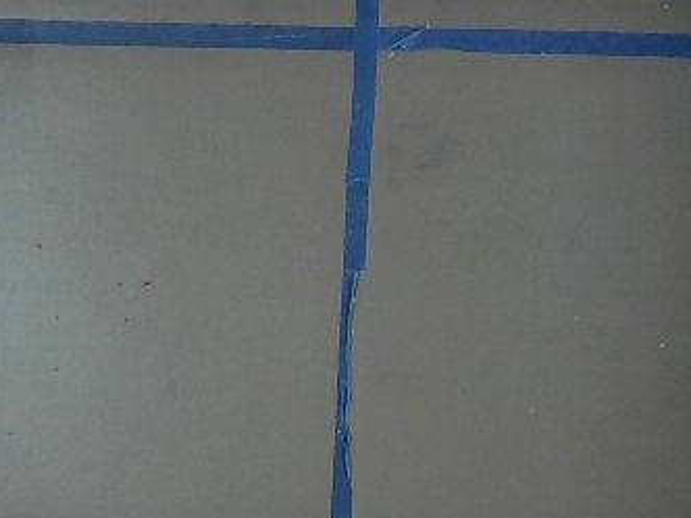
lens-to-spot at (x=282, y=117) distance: 42 centimetres
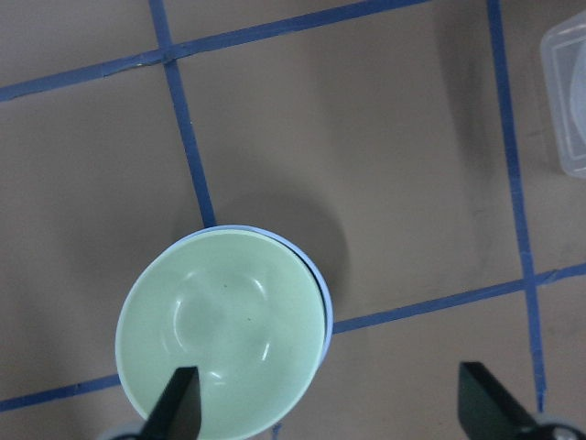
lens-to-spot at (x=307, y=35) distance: 32 centimetres
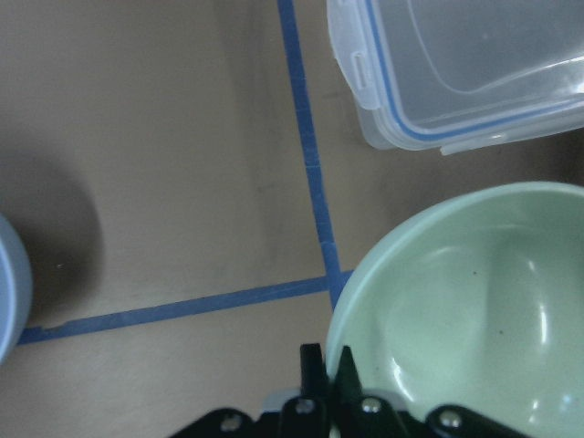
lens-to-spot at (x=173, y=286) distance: 28 centimetres
